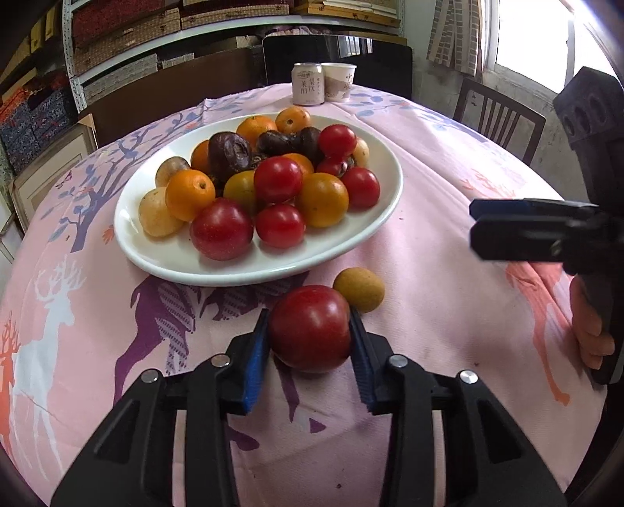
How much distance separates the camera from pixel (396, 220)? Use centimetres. Roughly 18.6 cm.
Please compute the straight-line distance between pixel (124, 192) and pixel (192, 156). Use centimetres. Roughly 7.4 cm.
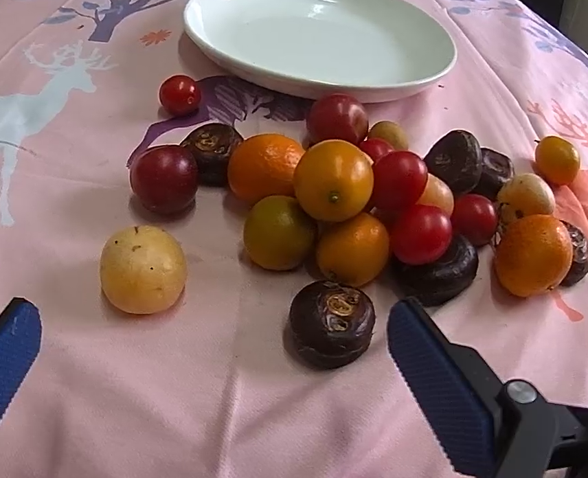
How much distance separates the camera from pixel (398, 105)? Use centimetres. Roughly 32.9 cm.
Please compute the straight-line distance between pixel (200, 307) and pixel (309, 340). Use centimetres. Roughly 5.7 cm.
